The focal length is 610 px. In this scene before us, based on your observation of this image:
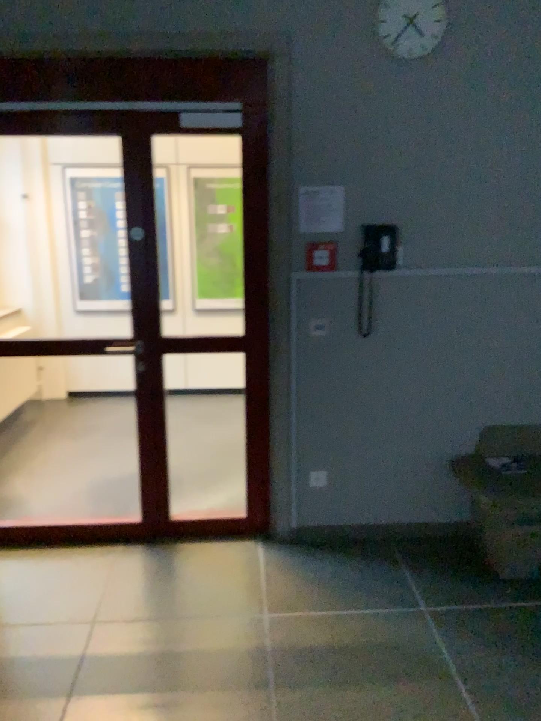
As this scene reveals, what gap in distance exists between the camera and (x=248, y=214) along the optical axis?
9.64 feet

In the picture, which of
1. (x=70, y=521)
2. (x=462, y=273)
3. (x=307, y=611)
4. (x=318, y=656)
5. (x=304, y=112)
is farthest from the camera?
(x=70, y=521)

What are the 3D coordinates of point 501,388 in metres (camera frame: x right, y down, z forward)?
(1.19, 0.19, 3.12)

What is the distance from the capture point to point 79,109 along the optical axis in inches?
109

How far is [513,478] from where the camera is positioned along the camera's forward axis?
2.87 meters

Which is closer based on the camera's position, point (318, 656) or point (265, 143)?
point (318, 656)

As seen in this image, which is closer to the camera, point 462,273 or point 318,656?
point 318,656

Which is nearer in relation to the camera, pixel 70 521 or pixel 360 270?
pixel 360 270

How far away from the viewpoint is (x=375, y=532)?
3238 mm

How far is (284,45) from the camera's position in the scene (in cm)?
271

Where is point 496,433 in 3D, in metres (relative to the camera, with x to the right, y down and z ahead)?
(1.16, 0.42, 3.12)

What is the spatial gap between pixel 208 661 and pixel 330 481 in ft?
3.80

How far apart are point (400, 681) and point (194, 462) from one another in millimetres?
2321

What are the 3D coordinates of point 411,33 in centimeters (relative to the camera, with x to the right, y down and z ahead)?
(64, -143, 272)

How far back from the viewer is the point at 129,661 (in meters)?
2.32

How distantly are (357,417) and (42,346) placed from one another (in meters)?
1.65

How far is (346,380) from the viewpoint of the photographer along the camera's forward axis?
10.1ft

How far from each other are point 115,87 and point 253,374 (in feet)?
4.91

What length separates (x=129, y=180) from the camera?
2854 mm

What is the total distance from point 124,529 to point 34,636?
0.76 meters

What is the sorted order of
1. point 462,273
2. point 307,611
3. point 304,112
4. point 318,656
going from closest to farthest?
point 318,656
point 307,611
point 304,112
point 462,273

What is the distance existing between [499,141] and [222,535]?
2402mm

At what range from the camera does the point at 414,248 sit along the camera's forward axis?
295 cm
